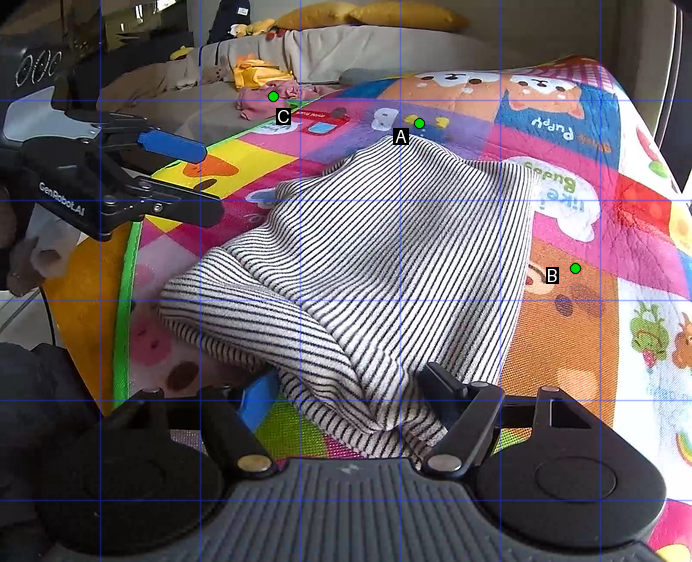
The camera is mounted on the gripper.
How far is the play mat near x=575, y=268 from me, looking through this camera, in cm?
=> 24.0 centimetres.
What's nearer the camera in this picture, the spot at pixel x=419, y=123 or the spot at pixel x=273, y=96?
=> The spot at pixel x=419, y=123.
